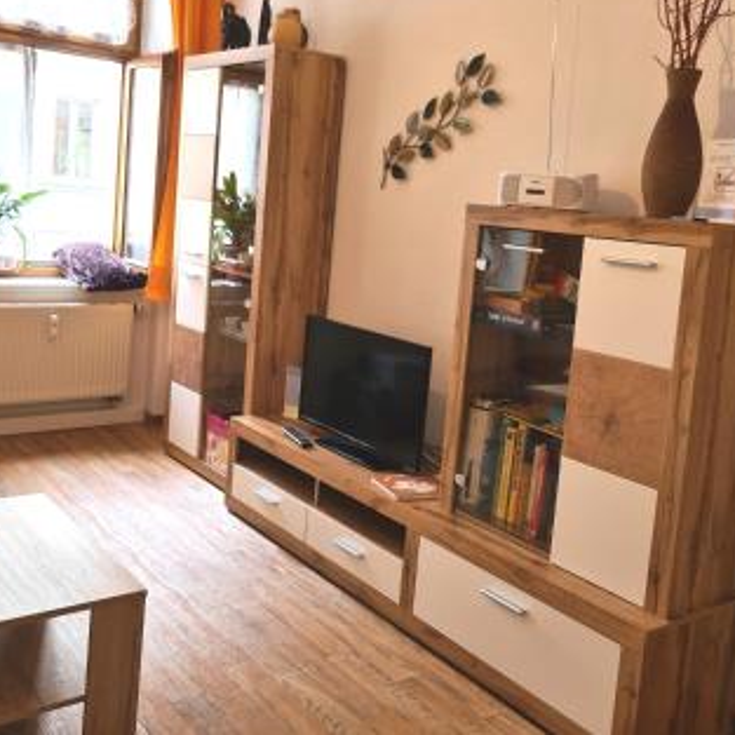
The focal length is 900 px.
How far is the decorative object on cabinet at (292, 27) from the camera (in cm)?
360.5
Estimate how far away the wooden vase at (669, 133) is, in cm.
215.2
